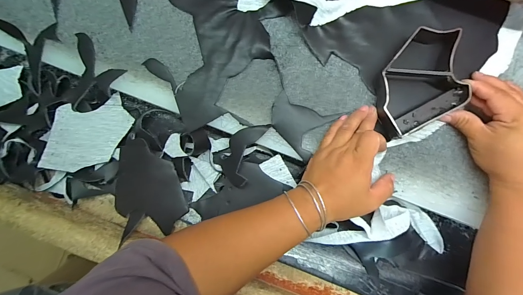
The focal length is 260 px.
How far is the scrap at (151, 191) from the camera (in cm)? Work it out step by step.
Edges: (129, 138), (129, 235)
Real span ~ 14.0 cm
Apparent span = 235 - 138 = 97 px
Depth = focal length * real span / apparent span = 260 * 14.0 / 97 = 37.5 cm
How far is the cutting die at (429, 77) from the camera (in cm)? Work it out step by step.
Edges: (421, 26), (420, 128)
Real span ~ 13.7 cm
Apparent span = sqrt((421 - 420)**2 + (128 - 26)**2) = 102 px
Depth = focal length * real span / apparent span = 260 * 13.7 / 102 = 34.9 cm
